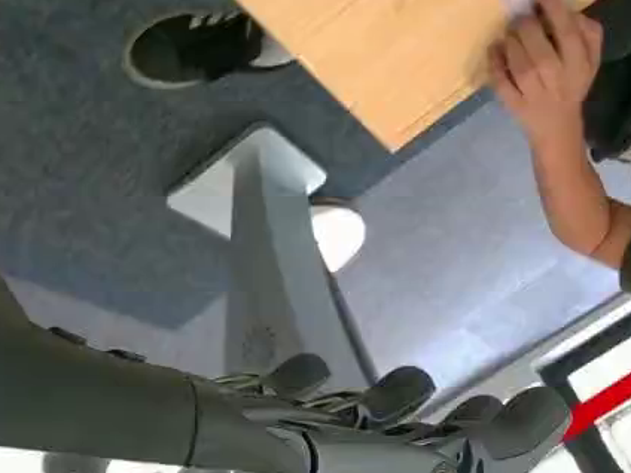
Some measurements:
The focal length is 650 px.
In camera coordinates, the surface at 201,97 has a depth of 1466 mm.
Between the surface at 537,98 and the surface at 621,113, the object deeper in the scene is the surface at 621,113.
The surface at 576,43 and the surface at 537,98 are 60 mm apart.
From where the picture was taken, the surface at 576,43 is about 565 mm away.
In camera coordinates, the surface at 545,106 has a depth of 598 mm.
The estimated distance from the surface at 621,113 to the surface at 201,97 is 899 mm.
